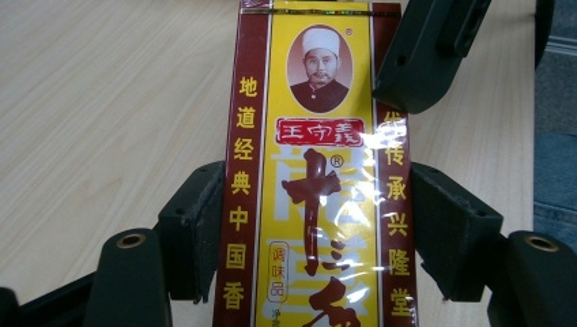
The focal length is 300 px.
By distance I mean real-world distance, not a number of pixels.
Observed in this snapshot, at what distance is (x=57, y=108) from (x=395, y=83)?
0.874 ft

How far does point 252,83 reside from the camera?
0.290ft

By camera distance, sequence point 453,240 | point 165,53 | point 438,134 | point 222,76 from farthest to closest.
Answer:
point 165,53 > point 222,76 > point 438,134 > point 453,240

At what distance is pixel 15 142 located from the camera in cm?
21.9

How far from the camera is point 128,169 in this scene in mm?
198

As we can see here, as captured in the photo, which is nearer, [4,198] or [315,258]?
[315,258]

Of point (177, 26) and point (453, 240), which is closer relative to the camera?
point (453, 240)

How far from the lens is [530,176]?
0.549ft

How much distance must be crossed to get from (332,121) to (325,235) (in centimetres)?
3.2

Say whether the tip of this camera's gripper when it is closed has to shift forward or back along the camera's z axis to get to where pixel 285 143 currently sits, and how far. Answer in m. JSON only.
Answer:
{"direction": "back", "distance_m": 0.029}

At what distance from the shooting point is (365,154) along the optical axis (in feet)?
0.27

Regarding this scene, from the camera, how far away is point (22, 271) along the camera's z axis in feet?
0.55

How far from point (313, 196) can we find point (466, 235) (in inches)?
1.43

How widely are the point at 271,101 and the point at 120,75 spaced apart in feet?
0.71

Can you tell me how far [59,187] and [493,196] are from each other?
0.884 feet

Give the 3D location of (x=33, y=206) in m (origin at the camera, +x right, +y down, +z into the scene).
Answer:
(-0.166, 0.028, 0.190)

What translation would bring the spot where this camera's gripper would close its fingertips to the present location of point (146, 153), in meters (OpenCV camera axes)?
(-0.108, -0.015, 0.090)

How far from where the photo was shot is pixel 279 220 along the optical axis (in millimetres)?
79

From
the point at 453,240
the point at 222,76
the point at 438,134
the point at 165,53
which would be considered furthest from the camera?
the point at 165,53

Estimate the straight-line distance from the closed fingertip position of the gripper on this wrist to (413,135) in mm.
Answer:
106

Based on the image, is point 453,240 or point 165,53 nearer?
point 453,240

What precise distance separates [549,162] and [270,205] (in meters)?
0.29

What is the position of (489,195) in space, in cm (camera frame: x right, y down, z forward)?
(11.2, 1.8, 16.4)

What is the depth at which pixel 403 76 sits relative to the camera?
0.07 meters

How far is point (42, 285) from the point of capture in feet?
0.54

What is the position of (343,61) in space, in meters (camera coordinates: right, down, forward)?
(0.017, -0.031, 0.090)

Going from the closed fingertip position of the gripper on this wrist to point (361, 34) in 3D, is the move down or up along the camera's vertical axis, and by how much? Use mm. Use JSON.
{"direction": "up", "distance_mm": 48}
